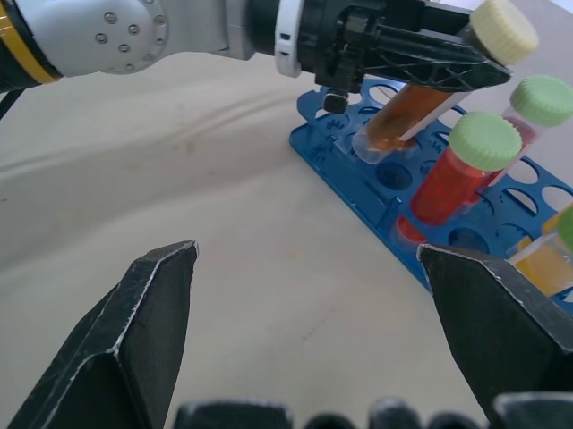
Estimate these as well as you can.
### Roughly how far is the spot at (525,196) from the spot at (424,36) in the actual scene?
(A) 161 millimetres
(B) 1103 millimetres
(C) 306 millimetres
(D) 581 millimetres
(A) 161 millimetres

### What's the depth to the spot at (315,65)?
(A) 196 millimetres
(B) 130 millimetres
(A) 196 millimetres

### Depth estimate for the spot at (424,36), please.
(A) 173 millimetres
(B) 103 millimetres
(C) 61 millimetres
(A) 173 millimetres

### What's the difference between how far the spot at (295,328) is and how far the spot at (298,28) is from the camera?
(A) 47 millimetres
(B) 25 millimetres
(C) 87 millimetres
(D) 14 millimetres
(A) 47 millimetres

